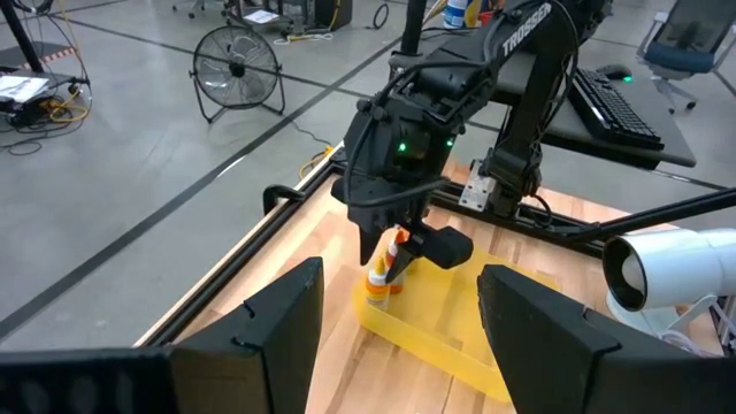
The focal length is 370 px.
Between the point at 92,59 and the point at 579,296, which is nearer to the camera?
the point at 579,296

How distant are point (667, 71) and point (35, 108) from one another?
200.26 inches

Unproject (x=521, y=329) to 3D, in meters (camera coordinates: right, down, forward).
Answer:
(0.033, 0.026, 0.082)

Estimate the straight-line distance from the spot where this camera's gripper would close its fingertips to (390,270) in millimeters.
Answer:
372

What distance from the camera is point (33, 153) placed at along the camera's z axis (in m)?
2.23

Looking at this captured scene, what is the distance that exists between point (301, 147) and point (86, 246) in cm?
129.5

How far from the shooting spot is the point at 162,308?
1.50 m

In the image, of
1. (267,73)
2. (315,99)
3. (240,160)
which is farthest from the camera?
(315,99)

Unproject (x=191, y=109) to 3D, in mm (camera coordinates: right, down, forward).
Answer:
(-1344, -752, 2767)

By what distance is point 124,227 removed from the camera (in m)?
1.83

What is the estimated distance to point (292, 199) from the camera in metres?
0.71

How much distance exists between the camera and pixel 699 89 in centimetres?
382.1

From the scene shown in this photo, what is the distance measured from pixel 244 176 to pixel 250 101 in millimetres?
818

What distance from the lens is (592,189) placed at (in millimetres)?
2364

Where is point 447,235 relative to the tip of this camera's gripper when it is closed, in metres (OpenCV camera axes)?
(0.076, 0.009, 0.312)

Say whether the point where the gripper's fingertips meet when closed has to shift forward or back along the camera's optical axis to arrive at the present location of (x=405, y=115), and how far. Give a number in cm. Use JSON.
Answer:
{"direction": "forward", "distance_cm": 23.2}

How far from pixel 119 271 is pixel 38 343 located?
0.36 m

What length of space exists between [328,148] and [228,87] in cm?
92.1

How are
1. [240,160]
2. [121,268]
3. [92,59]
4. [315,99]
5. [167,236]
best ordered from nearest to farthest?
[121,268] → [167,236] → [240,160] → [315,99] → [92,59]

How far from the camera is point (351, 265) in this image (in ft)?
2.05

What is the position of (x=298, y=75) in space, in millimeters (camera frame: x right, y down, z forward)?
(-668, -1238, 3403)

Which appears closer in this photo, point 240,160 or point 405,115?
point 405,115

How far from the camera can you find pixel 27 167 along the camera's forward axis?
6.977 feet

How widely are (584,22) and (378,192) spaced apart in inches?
14.07

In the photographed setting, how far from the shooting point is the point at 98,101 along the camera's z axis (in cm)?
276.5

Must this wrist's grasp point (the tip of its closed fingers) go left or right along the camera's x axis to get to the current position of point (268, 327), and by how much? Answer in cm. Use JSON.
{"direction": "left", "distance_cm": 2.8}

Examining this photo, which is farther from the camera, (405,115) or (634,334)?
(405,115)
